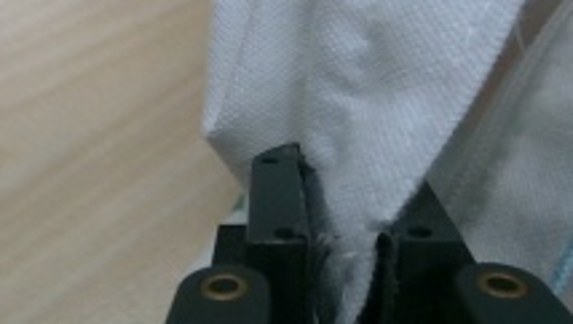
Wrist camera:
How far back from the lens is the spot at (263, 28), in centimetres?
11.9 cm

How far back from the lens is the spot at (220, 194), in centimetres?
17.7 cm

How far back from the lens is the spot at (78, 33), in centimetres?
20.7 cm

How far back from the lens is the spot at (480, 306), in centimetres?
6.6 cm

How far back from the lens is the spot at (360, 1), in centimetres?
9.6 cm

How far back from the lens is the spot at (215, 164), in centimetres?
18.2 cm

